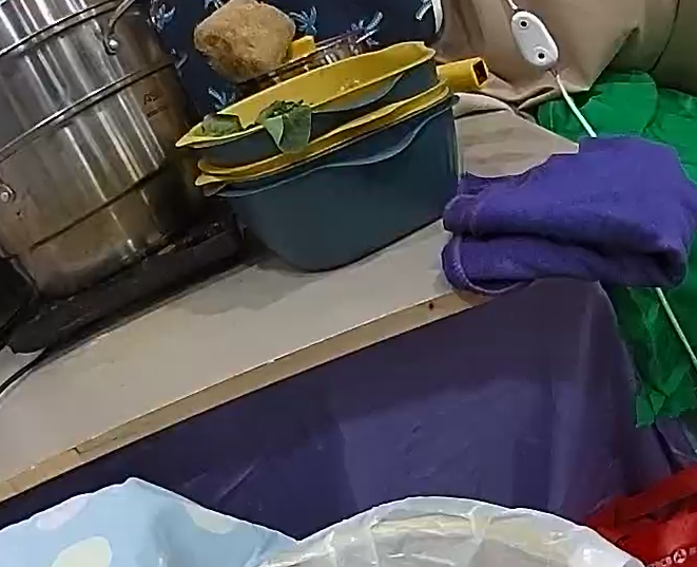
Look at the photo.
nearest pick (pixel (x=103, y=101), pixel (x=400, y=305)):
Pixel (x=400, y=305)
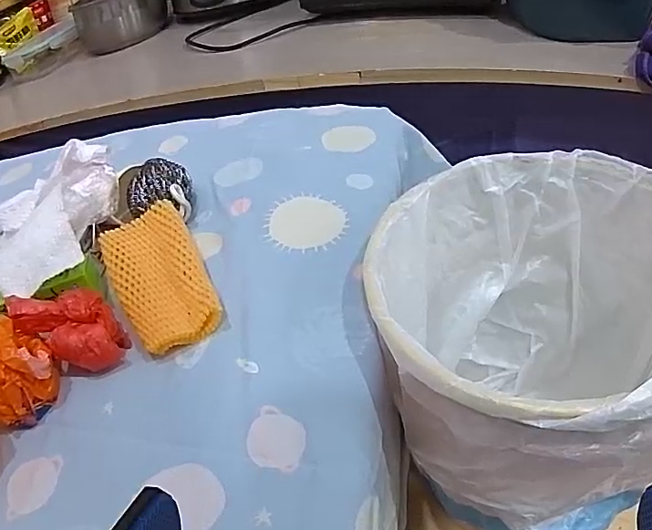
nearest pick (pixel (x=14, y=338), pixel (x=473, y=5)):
Pixel (x=14, y=338)
